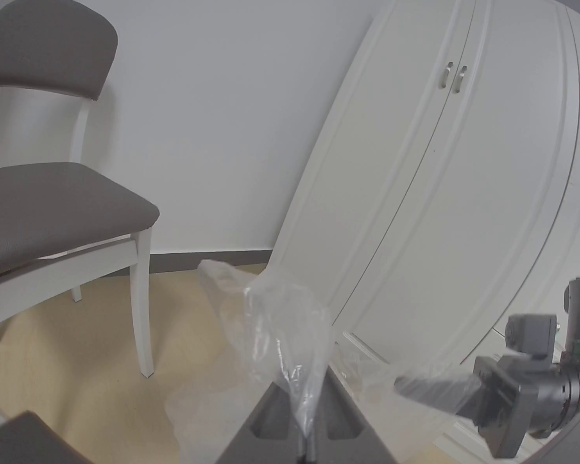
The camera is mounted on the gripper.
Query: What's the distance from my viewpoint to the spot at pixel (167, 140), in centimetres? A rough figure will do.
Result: That's 59 cm.
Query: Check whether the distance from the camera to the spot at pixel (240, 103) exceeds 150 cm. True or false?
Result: false
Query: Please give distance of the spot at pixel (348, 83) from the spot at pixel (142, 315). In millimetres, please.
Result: ~954 mm
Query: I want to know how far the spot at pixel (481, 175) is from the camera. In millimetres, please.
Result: Around 388 mm.
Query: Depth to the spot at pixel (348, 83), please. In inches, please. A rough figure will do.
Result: Estimated at 26 in.
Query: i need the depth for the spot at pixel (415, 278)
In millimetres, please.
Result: 496 mm, roughly.
